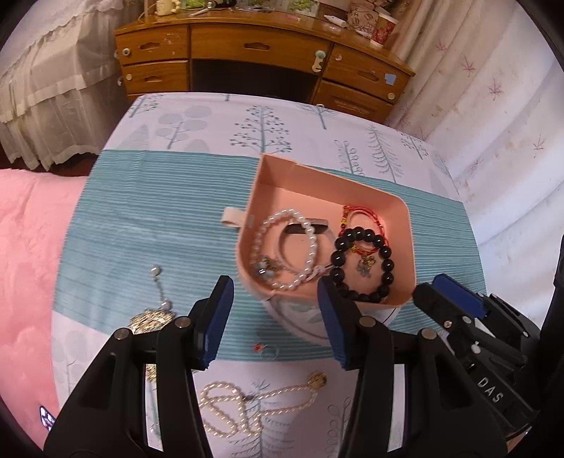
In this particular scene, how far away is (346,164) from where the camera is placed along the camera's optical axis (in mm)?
298

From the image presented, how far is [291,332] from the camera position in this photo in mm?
184

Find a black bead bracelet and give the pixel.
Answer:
(363, 264)

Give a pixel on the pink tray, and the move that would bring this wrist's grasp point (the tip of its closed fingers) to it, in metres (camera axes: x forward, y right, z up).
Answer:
(398, 211), offset (0.102, 0.148, 0.047)

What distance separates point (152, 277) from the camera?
7.11 inches

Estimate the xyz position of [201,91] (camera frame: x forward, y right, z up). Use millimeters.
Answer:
(741, -312, 538)

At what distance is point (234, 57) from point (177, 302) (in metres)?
0.800

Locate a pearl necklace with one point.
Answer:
(246, 408)

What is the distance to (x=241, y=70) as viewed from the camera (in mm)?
665

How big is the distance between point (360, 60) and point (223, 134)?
0.668 meters

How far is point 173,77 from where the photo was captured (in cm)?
66.0

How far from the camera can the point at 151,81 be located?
0.653 m

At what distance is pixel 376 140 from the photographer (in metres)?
0.349

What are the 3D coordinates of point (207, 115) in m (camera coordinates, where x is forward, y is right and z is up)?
(0.295, -0.107, 0.164)

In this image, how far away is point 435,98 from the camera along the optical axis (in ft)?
1.691

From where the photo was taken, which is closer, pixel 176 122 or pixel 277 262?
pixel 277 262

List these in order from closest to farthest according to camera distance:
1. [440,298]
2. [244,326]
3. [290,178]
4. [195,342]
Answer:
[195,342], [440,298], [244,326], [290,178]

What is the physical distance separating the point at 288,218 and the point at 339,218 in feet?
0.213

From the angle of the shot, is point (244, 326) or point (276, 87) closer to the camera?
point (244, 326)

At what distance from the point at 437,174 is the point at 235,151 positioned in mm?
405
